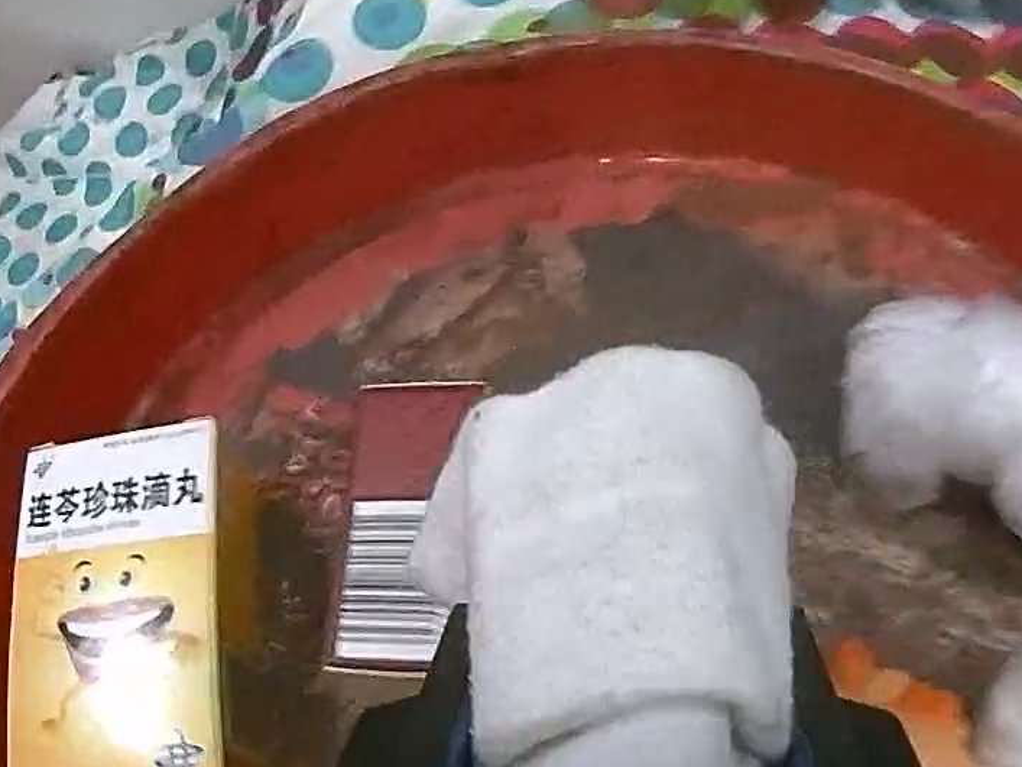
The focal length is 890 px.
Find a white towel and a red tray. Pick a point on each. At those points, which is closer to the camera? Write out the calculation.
White towel: pixel (613, 518), depth: about 10.3 cm
Red tray: pixel (500, 217), depth: about 24.2 cm
Compare the depths: 10.3 < 24.2
Closer: white towel
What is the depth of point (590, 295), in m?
0.229
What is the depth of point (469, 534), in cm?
11.0
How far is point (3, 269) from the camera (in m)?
0.437
